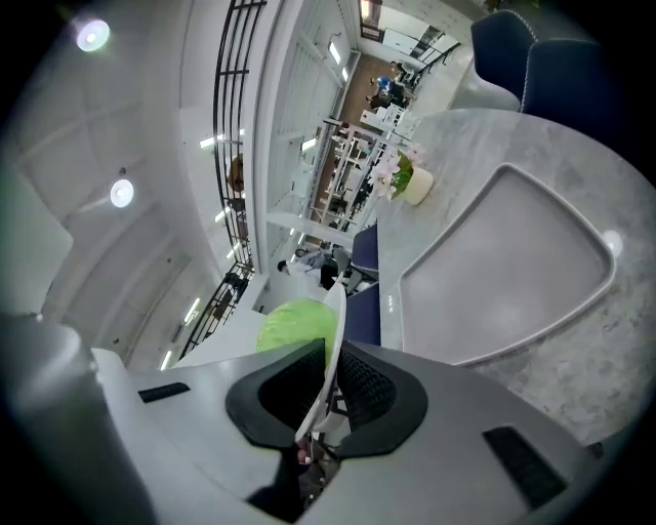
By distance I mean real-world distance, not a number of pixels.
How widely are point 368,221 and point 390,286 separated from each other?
10.115ft

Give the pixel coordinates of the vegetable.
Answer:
(291, 324)

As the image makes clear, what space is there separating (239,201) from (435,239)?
13.476ft

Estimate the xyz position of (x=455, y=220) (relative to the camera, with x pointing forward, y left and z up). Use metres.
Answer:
(0.282, -0.279, 0.099)

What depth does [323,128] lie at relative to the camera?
1937 millimetres

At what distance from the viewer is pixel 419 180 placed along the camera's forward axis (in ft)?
1.355

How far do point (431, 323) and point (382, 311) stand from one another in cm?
23.8

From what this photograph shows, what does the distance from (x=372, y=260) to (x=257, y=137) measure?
9.303ft

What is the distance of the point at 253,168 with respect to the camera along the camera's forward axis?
2.424 meters

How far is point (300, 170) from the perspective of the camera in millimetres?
2580

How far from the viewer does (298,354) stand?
7.9cm

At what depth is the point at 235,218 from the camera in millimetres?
3707

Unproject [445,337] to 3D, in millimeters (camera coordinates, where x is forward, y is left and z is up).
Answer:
(234, -215, -135)

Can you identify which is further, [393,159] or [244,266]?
[244,266]

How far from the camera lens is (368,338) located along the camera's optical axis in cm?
54.7

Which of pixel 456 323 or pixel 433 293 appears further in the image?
pixel 433 293

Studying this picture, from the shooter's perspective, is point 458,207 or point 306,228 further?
point 306,228

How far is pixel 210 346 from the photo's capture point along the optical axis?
2.129m
